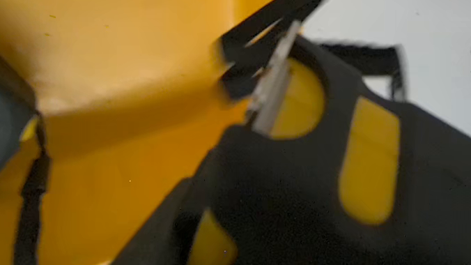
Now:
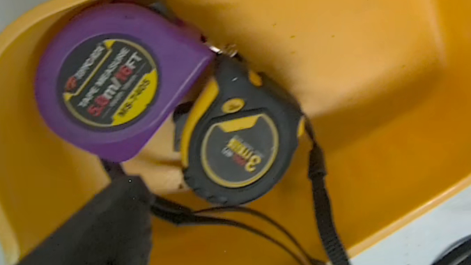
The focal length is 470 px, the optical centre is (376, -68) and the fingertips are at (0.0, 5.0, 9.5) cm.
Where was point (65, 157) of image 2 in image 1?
out of view
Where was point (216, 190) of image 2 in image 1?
out of view
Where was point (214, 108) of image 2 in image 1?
out of view
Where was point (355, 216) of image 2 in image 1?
[71, 246]
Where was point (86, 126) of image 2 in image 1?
out of view
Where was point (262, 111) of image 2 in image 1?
out of view
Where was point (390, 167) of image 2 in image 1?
[133, 186]
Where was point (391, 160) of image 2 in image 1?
[137, 178]
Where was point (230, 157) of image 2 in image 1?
out of view
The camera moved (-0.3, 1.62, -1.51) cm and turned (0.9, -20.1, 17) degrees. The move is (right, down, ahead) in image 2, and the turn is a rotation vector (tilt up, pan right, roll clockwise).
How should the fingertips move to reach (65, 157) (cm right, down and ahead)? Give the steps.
Match in image 1: out of view, so can't triangulate
Estimated depth ~ 24.2 cm
Right of the camera ~ -16.0 cm
Down from the camera ~ 10.9 cm
Offset = (right, down, depth) - fingertips = (-16.0, 10.9, 24.2) - (0.0, 5.0, 9.5) = (-16.0, 5.9, 14.7) cm
Between the fingers? no
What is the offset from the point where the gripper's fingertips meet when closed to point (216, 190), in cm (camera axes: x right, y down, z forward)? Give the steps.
Match in image 1: out of view, so can't triangulate
Estimated depth ~ 24.2 cm
Right of the camera ~ -8.3 cm
Down from the camera ~ 12.5 cm
Offset = (right, down, depth) - fingertips = (-8.3, 12.5, 24.2) - (0.0, 5.0, 9.5) = (-8.3, 7.5, 14.7) cm
Between the fingers? no
